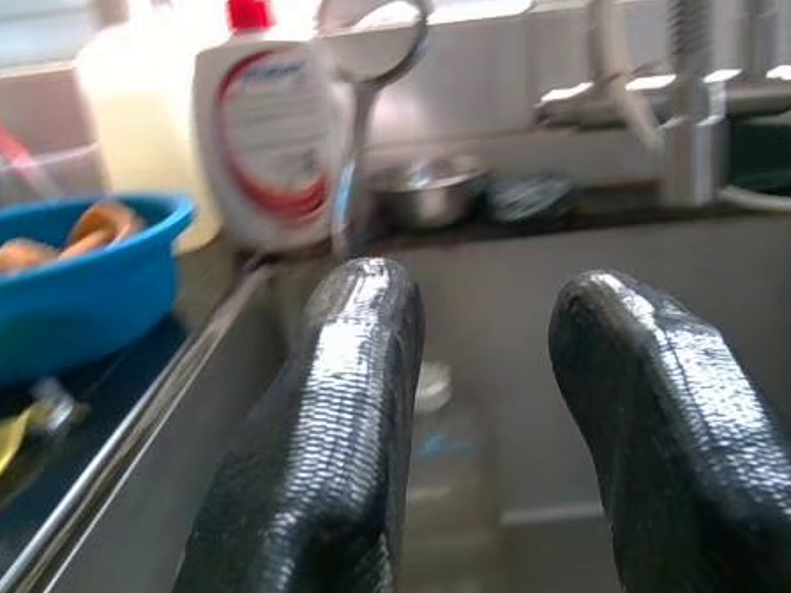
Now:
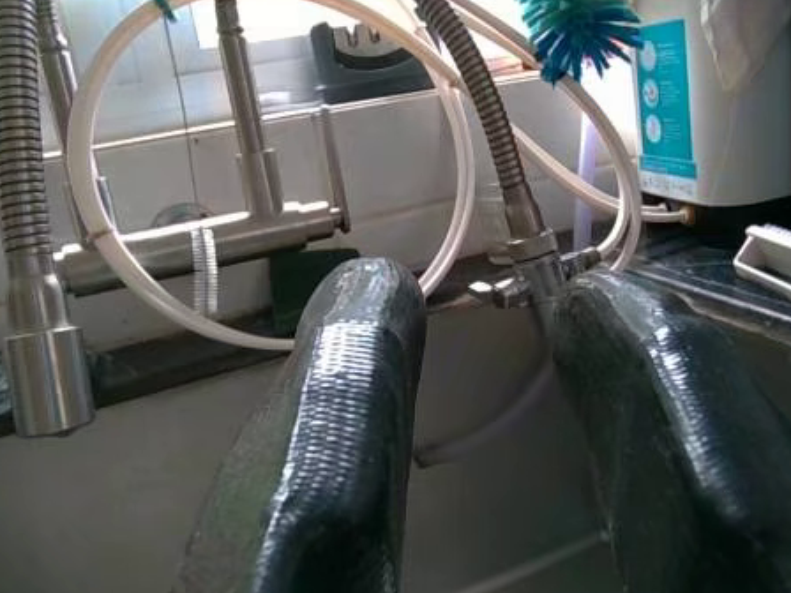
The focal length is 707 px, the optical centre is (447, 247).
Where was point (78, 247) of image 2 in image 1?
[591, 87]
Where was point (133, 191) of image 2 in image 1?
[626, 44]
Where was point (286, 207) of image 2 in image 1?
[771, 73]
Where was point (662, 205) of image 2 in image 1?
out of view
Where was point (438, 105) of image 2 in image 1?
out of view
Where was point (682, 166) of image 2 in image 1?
out of view
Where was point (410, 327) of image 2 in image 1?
on the gripper
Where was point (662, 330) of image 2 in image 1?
on the gripper
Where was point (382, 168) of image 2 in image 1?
out of view
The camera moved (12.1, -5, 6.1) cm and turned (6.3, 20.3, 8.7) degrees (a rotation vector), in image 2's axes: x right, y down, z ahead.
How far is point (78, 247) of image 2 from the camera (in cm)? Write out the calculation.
Same point in image 1: (591, 87)
Lens distortion: small
Without the rotation = (591, 87) rotated by (-6.3, -20.3, -8.7) degrees = (319, 167)
Disparity in x = 319 − 78 = 241 px
Pixels from centre = 319 − 447 = -128 px
Depth = (focal length × move right − pixels from centre × move ahead) ÷ disparity = (707 × 12.1 − (-128) × 6.1) ÷ 241 = (8554.7 − (-780.8)) ÷ 241 = 9335.5 ÷ 241 = 38.7 cm
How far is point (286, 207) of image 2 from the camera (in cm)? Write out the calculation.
Same point in image 1: (771, 73)
Lens distortion: small
Without the rotation = (771, 73) rotated by (-6.3, -20.3, -8.7) degrees = (477, 141)
Disparity in x = 477 − 286 = 191 px
Pixels from centre = 477 − 447 = 30 px
Depth = (focal length × move right − pixels from centre × move ahead) ÷ disparity = (707 × 12.1 − 30 × 6.1) ÷ 191 = (8554.7 − 183) ÷ 191 = 8371.7 ÷ 191 = 43.8 cm
